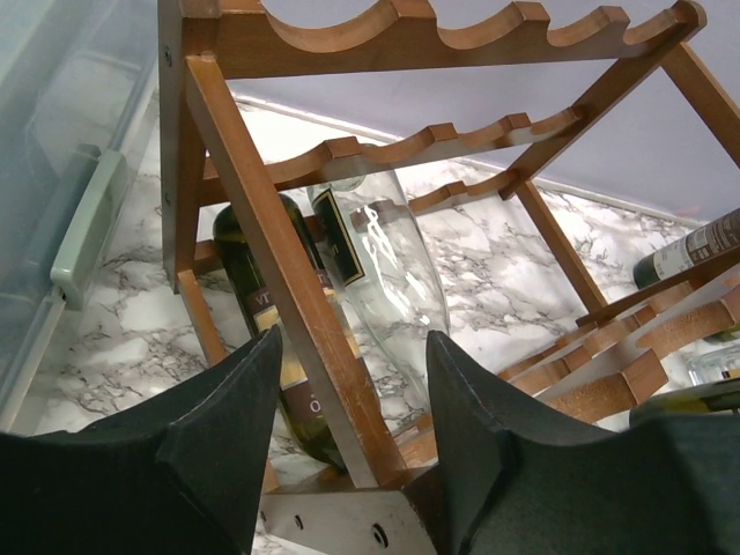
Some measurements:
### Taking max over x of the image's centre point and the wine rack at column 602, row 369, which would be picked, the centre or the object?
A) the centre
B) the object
B

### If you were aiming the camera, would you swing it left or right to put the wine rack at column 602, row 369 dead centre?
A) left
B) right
B

